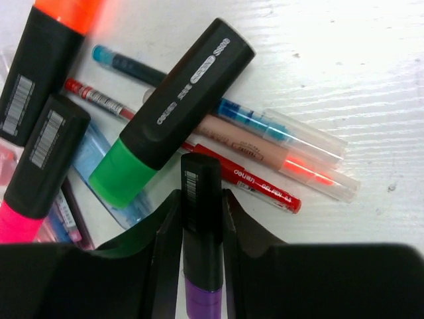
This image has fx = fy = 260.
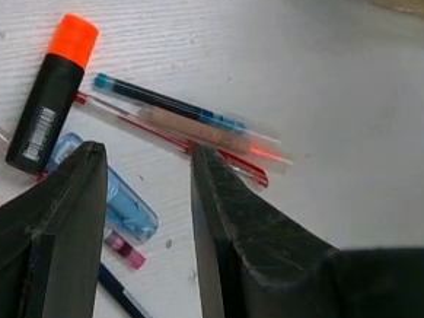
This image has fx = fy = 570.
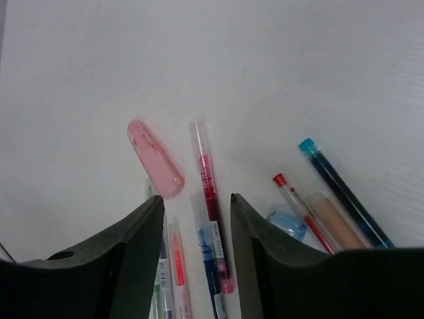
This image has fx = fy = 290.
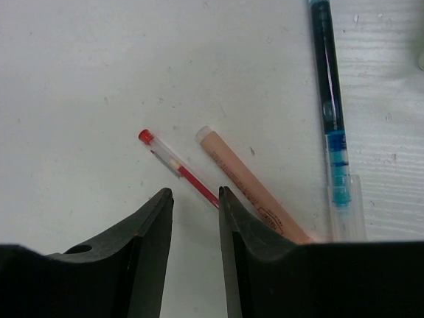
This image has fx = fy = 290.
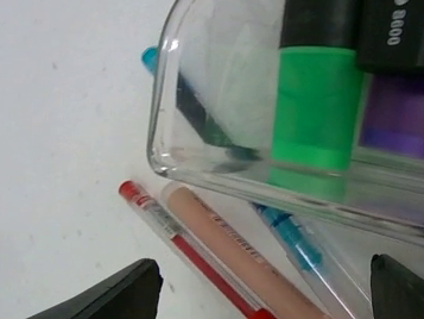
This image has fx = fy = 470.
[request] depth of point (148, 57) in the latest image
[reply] 20.7 cm.
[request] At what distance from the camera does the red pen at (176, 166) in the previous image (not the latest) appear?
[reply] 17.8 cm.
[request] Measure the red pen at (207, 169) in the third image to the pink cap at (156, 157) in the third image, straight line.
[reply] 5.4 cm.
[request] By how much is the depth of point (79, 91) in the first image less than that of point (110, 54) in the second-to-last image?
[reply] 4.4 cm.
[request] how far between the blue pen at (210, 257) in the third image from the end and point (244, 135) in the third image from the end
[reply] 10.4 cm.
